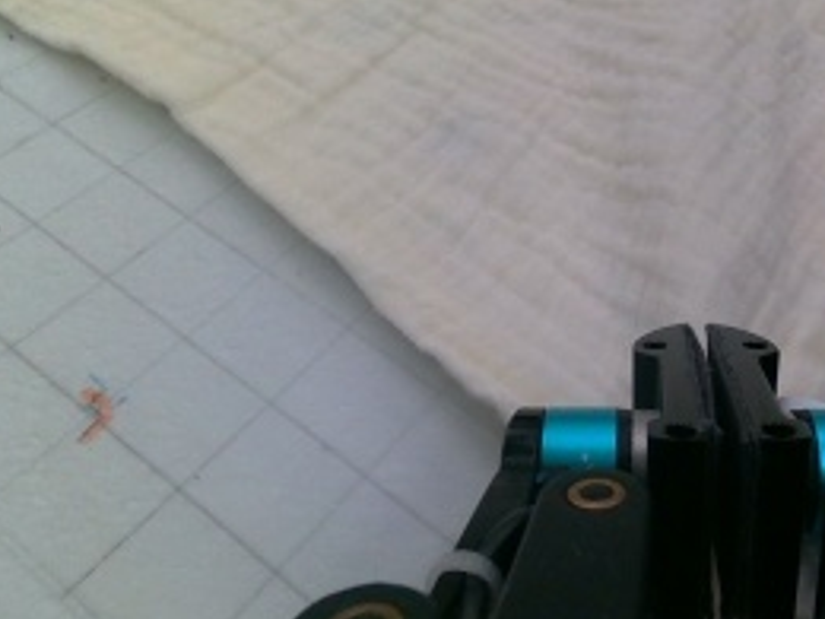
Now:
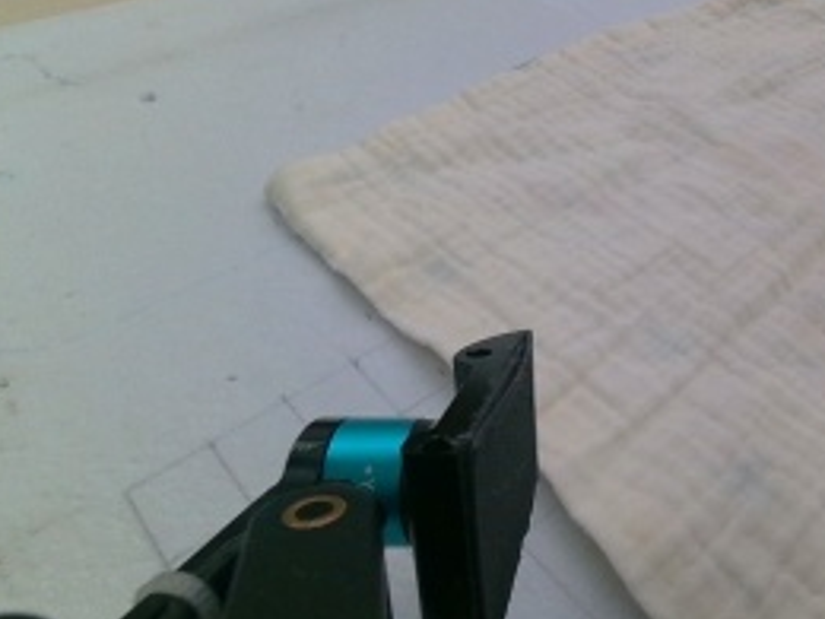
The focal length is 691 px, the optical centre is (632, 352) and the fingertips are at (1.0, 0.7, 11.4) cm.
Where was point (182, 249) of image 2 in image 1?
out of view
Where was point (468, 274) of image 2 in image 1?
out of view
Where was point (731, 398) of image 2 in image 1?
[435, 63]
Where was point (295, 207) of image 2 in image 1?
out of view
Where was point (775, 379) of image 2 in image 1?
[486, 39]
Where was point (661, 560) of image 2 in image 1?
[347, 210]
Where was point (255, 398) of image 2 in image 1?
out of view
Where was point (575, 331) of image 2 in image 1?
[259, 20]
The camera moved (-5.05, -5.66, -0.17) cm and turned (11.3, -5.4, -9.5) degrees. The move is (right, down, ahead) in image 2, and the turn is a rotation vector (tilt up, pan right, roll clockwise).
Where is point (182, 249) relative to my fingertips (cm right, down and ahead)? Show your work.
Match in image 1: out of view, so can't triangulate
Depth by eye ≈ 21.4 cm
Right of the camera ≈ -14.1 cm
Down from the camera ≈ -3.2 cm
Offset = (right, down, depth) - fingertips = (-14.1, -3.2, 21.4) - (1.0, 0.7, 11.4) = (-15.1, -3.9, 10.0) cm
Would the fingertips close on that exact spot? no
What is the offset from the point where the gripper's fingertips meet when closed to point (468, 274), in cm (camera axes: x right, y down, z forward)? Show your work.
Match in image 1: out of view, so can't triangulate
Depth by eye ≈ 21.6 cm
Right of the camera = (x - centre x) * depth / focal length = (468 - 632) * 21.6 / 691 = -5.1 cm
Down from the camera = (y - centre y) * depth / focal length = (274 - 352) * 21.6 / 691 = -2.4 cm
Offset = (right, down, depth) - fingertips = (-5.1, -2.4, 21.6) - (1.0, 0.7, 11.4) = (-6.1, -3.1, 10.2) cm
Would the fingertips close on that exact spot? no
